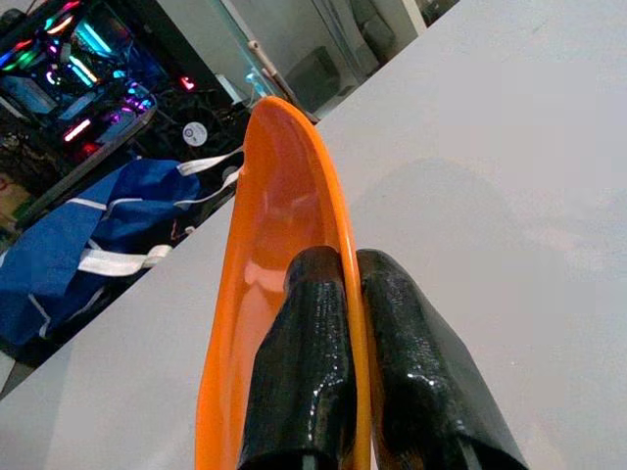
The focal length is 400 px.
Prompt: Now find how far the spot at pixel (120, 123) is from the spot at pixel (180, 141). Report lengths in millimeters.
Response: About 305 mm apart.

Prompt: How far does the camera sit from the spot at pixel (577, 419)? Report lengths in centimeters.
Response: Depth: 15 cm.

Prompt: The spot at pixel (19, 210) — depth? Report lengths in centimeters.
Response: Estimated at 89 cm.

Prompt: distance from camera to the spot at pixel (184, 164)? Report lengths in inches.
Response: Roughly 27 in from the viewpoint.

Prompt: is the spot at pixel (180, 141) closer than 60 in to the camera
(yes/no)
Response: Yes

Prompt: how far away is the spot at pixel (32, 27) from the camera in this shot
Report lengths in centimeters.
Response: 86 cm or so.

